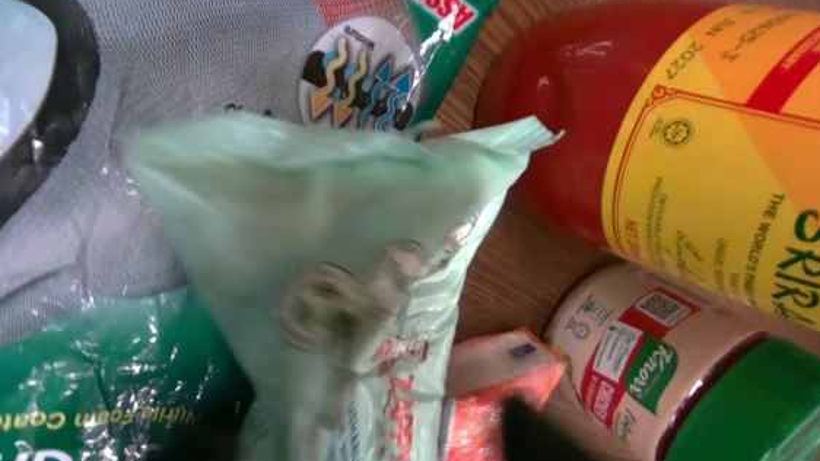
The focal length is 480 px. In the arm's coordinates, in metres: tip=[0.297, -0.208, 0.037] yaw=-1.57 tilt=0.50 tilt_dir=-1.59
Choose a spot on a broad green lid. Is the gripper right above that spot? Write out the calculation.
Broad green lid: at (760, 425)
Spot straight below the gripper: (349, 381)
Offset right in the image ≈ 0.117 m
Offset up in the image ≈ -0.037 m
Image right, in the arm's axes = (cos(yaw), sin(yaw)) = (cos(-1.57), sin(-1.57)) = (0.001, -1.000)
Image up, in the arm's axes = (-sin(yaw), cos(yaw)) = (1.000, 0.001)
Move = offset right * image right + offset up * image up = 0.117 * (0.001, -1.000) + (-0.037) * (1.000, 0.001) = (-0.037, -0.117) m
New position = tip + move = (0.297, -0.208) + (-0.037, -0.117) = (0.260, -0.325) m
Distance to move = sqrt((-0.037)^2 + (-0.117)^2) = 0.123 m
Lined up (within 0.02 m)? 0.123 >= 0.02, so no
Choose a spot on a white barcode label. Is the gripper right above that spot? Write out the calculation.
White barcode label: at (660, 307)
Spot straight below the gripper: (349, 381)
Offset right in the image ≈ 0.133 m
Offset up in the image ≈ -0.027 m (measured parallel to the ground, though from here the point appears above the landing spot)
Image right, in the arm's axes = (cos(yaw), sin(yaw)) = (cos(-1.57), sin(-1.57)) = (0.001, -1.000)
Image up, in the arm's axes = (-sin(yaw), cos(yaw)) = (1.000, 0.001)
Move = offset right * image right + offset up * image up = 0.133 * (0.001, -1.000) + (-0.027) * (1.000, 0.001) = (-0.027, -0.133) m
New position = tip + move = (0.297, -0.208) + (-0.027, -0.133) = (0.270, -0.341) m
Distance to move = sqrt((-0.027)^2 + (-0.133)^2) = 0.136 m
Lined up (within 0.02 m)? 0.136 >= 0.02, so no
